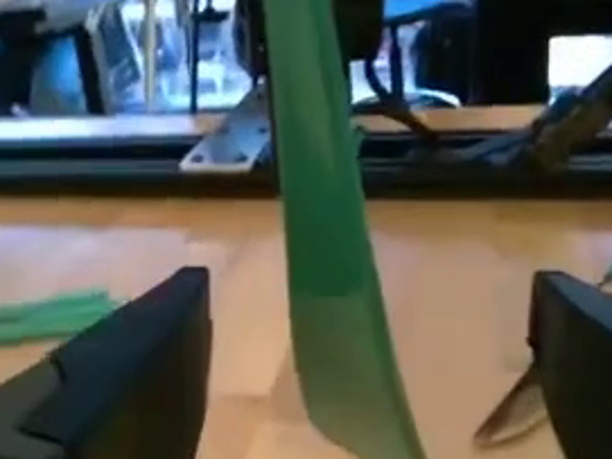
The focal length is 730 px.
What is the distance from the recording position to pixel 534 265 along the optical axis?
15.01 inches

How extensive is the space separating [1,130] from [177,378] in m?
0.607

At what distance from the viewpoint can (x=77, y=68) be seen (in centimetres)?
238.0

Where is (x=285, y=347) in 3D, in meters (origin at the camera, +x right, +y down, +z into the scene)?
(-0.010, 0.052, 0.335)

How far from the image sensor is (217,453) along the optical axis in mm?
279

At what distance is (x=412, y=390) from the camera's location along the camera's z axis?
0.302 metres

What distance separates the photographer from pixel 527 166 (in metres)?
0.441

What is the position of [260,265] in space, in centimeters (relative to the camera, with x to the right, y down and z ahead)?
(-2.5, 1.9, 40.5)

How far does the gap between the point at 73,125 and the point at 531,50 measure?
478 mm

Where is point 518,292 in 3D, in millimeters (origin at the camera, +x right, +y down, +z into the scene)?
(102, 30, 359)

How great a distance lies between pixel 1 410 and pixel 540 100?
80.4 cm

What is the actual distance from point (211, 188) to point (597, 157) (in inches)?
9.67

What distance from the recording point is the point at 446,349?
0.325 m

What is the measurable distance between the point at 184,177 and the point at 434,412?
0.854 ft

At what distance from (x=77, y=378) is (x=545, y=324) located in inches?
2.38

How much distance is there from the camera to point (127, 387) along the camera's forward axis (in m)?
0.071

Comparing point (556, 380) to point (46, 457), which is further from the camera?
point (556, 380)

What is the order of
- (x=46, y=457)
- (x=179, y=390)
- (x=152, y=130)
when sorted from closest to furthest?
1. (x=46, y=457)
2. (x=179, y=390)
3. (x=152, y=130)

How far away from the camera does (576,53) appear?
30.47 inches

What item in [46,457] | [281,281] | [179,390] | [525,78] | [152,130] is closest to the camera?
[46,457]

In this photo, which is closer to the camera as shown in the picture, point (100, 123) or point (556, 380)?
point (556, 380)

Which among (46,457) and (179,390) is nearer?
(46,457)

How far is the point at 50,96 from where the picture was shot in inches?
96.22
